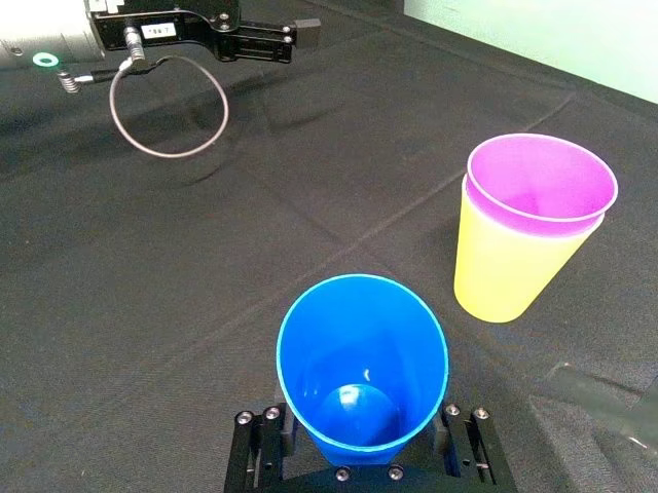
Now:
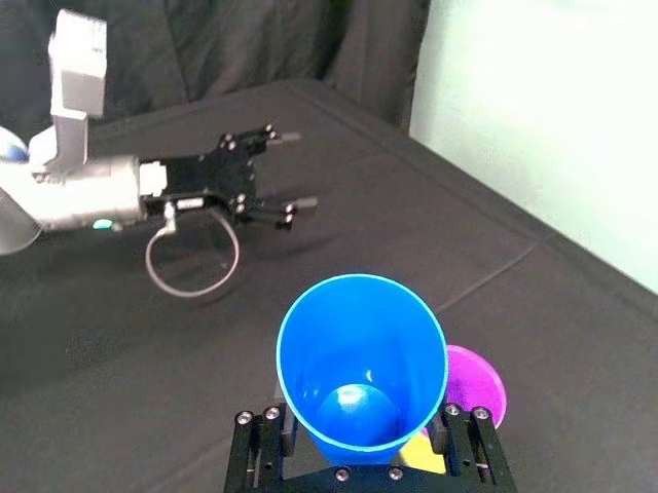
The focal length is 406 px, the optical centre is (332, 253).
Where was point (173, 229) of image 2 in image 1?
[140, 59]
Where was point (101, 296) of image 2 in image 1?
[66, 187]
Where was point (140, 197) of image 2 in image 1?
[91, 15]
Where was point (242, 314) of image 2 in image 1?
[240, 188]
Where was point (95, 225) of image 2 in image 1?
[35, 61]
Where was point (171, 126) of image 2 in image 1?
hidden
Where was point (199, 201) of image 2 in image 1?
[171, 28]
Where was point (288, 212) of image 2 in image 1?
[286, 32]
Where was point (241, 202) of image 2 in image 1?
[224, 20]
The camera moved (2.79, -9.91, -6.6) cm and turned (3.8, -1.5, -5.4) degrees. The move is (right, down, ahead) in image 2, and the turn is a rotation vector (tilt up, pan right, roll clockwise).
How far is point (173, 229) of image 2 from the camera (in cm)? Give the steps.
In image 1: (140, 59)
Lens distortion: small
With the camera's turn undone = (140, 59) rotated by (-3.8, 1.5, 5.4) degrees = (175, 77)
Shift in y = 77 - 229 = -152 px
Pixels from centre = 77 - 253 = -176 px
Depth = (focal length * move down - pixels from centre * move ahead) / shift = (406 * (-9.91) - (-176) * (-6.6)) / (-152) = (-4023.46 - 1161.6) / (-152) = -5185.06 / (-152) = 34.1 cm
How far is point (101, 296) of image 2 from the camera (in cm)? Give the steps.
In image 1: (66, 187)
Lens distortion: small
With the camera's turn undone = (66, 187) rotated by (-3.8, 1.5, 5.4) degrees = (89, 192)
Shift in y = 192 - 296 = -104 px
Pixels from centre = 192 - 253 = -61 px
Depth = (focal length * move down - pixels from centre * move ahead) / shift = (406 * (-9.91) - (-61) * (-6.6)) / (-104) = (-4023.46 - 402.6) / (-104) = -4426.06 / (-104) = 42.6 cm
